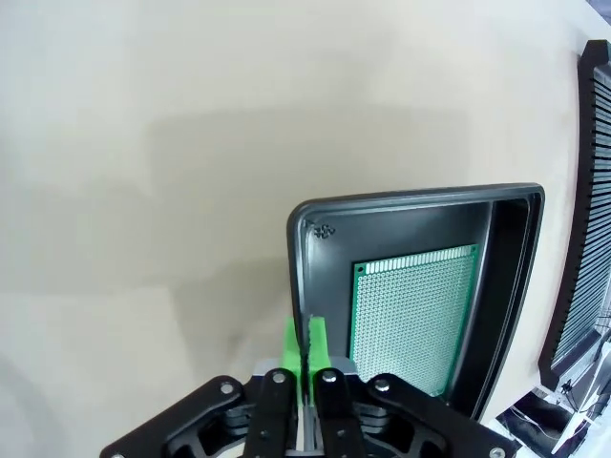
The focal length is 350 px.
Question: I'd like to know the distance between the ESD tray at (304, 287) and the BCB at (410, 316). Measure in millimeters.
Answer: That's roughly 82 mm.

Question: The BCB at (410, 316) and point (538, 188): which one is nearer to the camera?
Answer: Point (538, 188) is closest.

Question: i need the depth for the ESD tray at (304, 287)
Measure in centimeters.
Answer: Maybe 12.8 cm.

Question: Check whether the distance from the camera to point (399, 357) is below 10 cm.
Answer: No.

